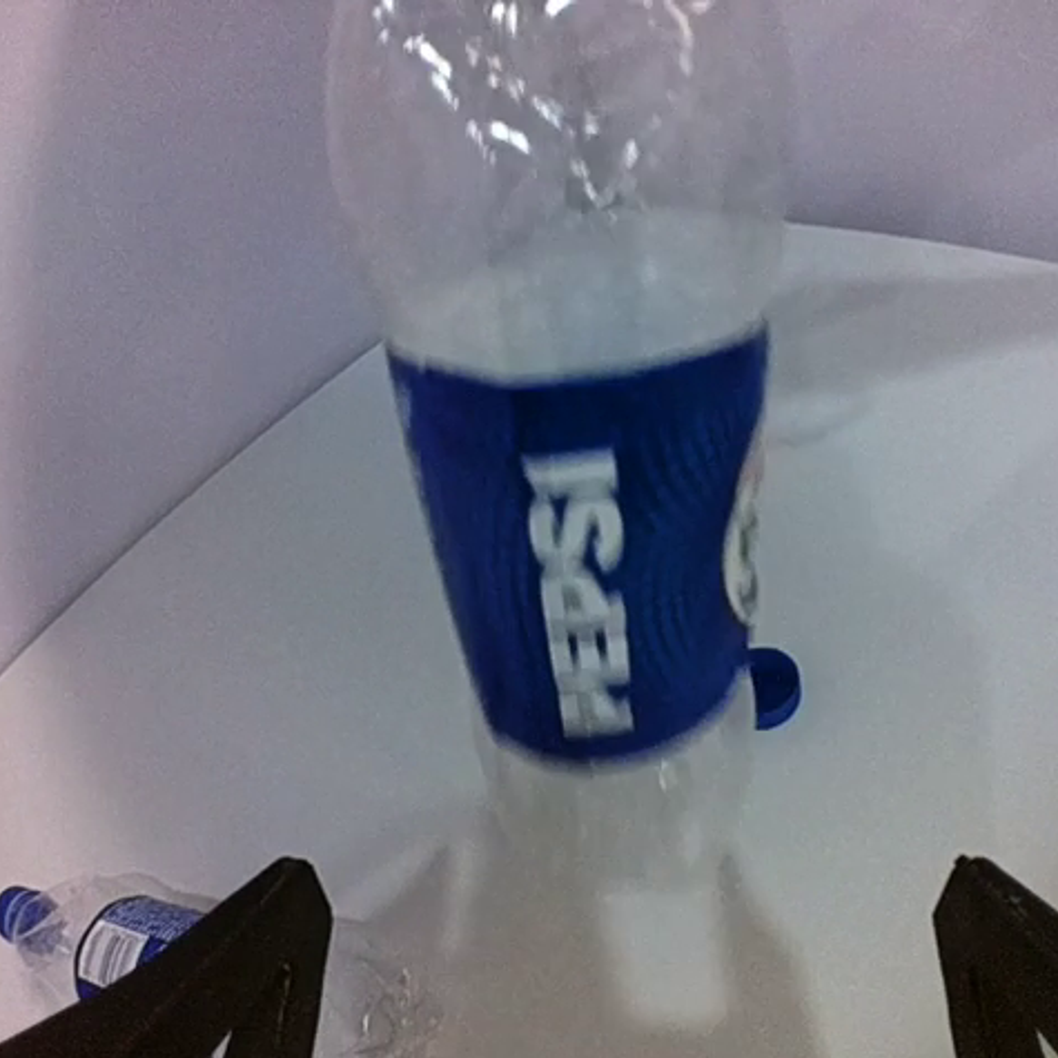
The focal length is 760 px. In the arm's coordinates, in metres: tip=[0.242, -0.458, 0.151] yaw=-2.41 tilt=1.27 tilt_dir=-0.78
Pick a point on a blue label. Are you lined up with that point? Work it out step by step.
Blue label: at (132, 929)
Spot straight below the gripper: (727, 1051)
Gap right in the image ≈ -0.205 m
Gap up in the image ≈ 0.020 m
Image right, in the arm's axes = (cos(yaw), sin(yaw)) = (cos(-2.41), sin(-2.41)) = (-0.744, -0.668)
Image up, in the arm's axes = (-sin(yaw), cos(yaw)) = (0.668, -0.744)
Move = gap right × image right + gap up × image up = -0.205 × (-0.744, -0.668) + 0.020 × (0.668, -0.744) = (0.166, 0.122) m
New position = tip + move = (0.242, -0.458) + (0.166, 0.122) = (0.408, -0.336) m
Distance to move = √(0.166² + 0.122²) = 0.206 m
Lined up (within 0.02 m)? 0.206 ≥ 0.02, so no
